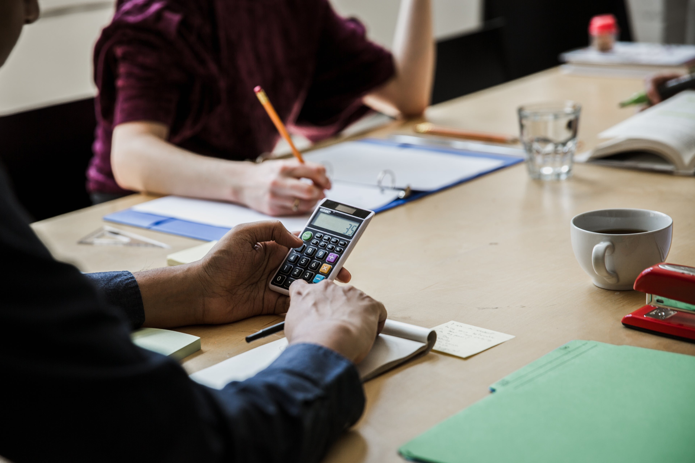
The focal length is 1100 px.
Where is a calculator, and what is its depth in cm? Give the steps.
Pixel: (323, 245)
Edges: (277, 291), (358, 208)
Size in pixels = √((358 − 277)² + (291 − 208)²) = 116 px
Real size ≈ 12.0 cm
Distance from the camera = focal length × real size / size in pixels = 1100 × 12.0 / 116 = 113.8 cm
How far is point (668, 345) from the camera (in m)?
1.003
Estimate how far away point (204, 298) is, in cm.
110.4
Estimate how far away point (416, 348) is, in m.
1.018
